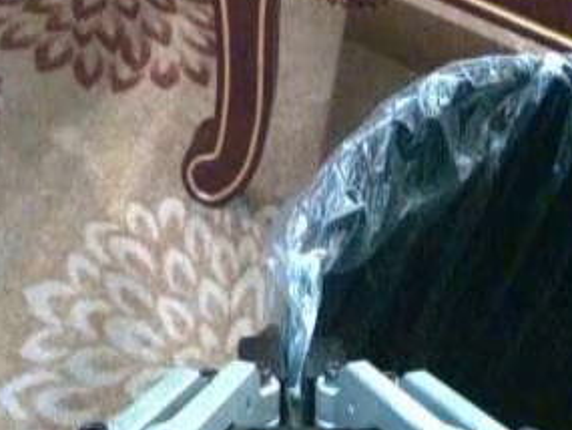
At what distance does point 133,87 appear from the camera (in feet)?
3.106

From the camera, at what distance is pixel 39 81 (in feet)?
2.943

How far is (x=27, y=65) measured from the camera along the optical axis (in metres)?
0.908

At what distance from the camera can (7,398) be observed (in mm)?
635

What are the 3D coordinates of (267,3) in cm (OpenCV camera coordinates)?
(-2.0, -17.5, 70.1)

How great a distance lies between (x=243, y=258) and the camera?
2.701 feet

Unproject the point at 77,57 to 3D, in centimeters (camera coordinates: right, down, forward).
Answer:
(-31.3, -17.9, 95.1)

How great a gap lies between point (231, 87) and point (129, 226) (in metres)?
0.183

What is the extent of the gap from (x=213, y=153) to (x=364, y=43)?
492 millimetres

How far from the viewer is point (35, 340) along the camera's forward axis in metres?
0.677

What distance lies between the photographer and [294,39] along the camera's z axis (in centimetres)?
114.4

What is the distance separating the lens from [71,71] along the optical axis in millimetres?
927

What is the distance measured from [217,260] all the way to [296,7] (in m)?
0.532

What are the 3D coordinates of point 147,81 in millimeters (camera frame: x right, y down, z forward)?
(-209, -153, 964)

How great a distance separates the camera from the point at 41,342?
678mm
